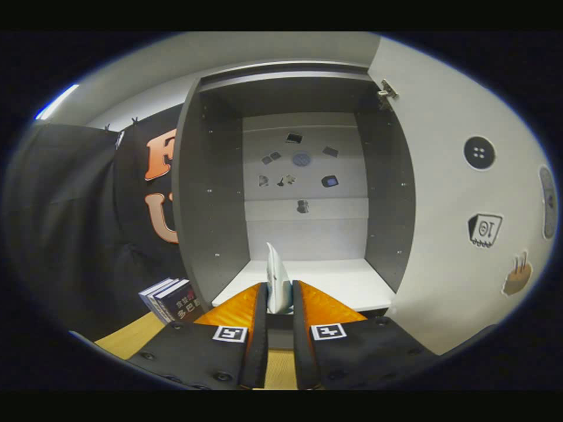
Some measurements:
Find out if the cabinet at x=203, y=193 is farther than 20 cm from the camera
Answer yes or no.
Yes.
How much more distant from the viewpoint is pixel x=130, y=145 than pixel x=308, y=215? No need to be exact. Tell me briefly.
Measured from the camera, pixel x=130, y=145 sits behind pixel x=308, y=215 by 34 cm.
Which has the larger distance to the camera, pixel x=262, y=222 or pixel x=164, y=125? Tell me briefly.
Of pixel x=262, y=222 and pixel x=164, y=125, the more distant from the viewpoint is pixel x=164, y=125.
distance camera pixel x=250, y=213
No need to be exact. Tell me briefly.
Along the camera's viewing axis, pixel x=250, y=213 is 58 cm out.
